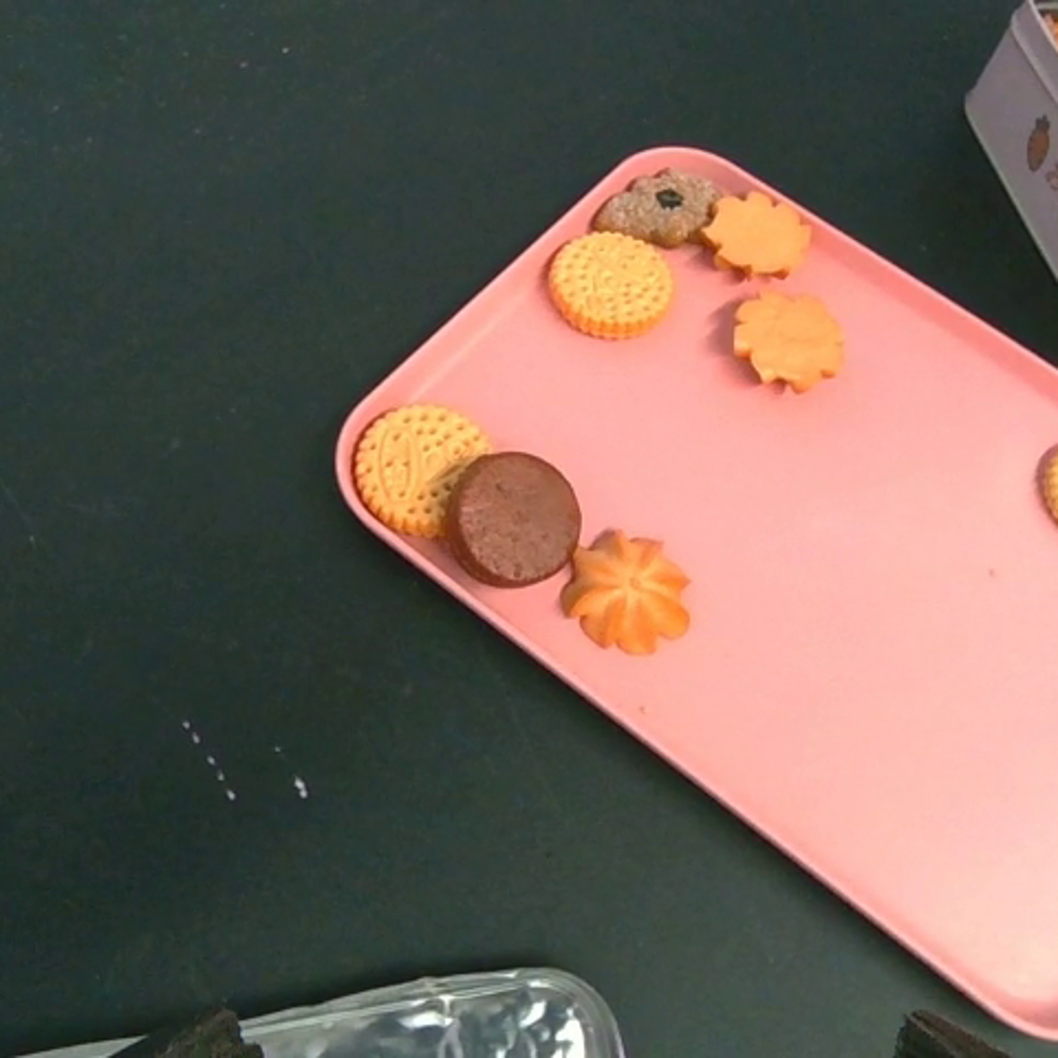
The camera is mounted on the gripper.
Question: Suppose a toss meant for the orange cookie at <752, 232> hit the dark brown cookie at <512, 512> instead. Did it go wide to the right or left of the target, as seen by the camera?
1. left 2. right
Answer: 1.

Question: If a crop box centered on the dark brown cookie at <512, 512> were slid until it was centered on the orange cookie at <752, 232>, would it slide right or left?
1. right 2. left
Answer: 1.

Question: If we cropped this photo down to only its right half, would the part of the tray at <915, 699> still be in it?
1. yes 2. no
Answer: 1.

